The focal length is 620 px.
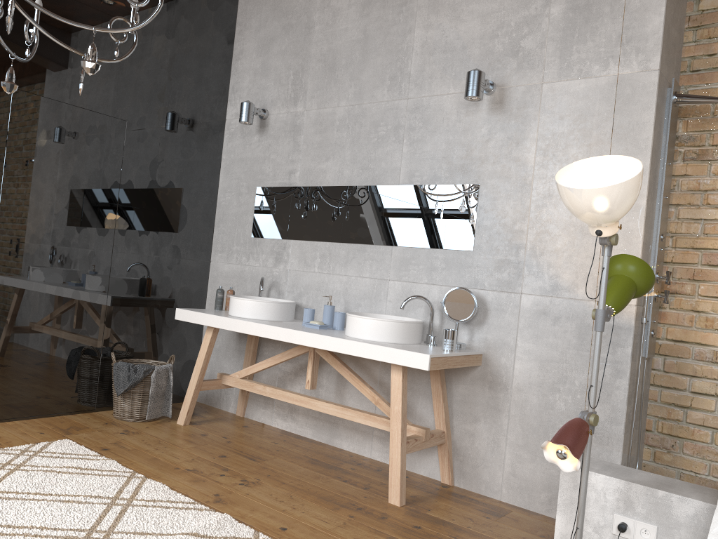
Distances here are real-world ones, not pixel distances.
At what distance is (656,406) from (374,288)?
6.35ft

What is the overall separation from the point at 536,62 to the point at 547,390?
1747mm

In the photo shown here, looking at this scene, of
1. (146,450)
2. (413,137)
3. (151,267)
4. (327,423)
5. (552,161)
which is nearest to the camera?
(552,161)

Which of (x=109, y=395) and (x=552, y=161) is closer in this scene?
(x=552, y=161)

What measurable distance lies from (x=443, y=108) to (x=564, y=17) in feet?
2.64

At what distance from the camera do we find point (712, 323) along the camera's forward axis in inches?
86.7

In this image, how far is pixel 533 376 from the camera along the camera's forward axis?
10.6ft

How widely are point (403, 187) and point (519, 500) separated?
6.19ft

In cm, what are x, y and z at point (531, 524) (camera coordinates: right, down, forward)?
(83, 123, 300)

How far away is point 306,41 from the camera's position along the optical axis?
14.6 ft

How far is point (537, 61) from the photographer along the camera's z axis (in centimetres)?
335

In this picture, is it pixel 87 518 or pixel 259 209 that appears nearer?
pixel 87 518

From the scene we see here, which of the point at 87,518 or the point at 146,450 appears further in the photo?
the point at 146,450

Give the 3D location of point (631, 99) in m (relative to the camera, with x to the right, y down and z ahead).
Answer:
(1.06, -0.66, 2.43)

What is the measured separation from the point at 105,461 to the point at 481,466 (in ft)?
6.50

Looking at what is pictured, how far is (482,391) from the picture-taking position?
134 inches

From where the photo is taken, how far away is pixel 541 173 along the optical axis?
329 cm

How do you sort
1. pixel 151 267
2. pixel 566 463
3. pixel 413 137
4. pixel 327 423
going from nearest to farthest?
1. pixel 566 463
2. pixel 413 137
3. pixel 327 423
4. pixel 151 267

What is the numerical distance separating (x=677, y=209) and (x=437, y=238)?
1.52 m

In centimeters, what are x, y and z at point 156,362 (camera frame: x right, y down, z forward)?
(-144, 66, 441)

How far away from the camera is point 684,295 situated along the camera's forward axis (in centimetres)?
226

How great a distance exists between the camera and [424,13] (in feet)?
12.6

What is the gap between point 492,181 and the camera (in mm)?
3461
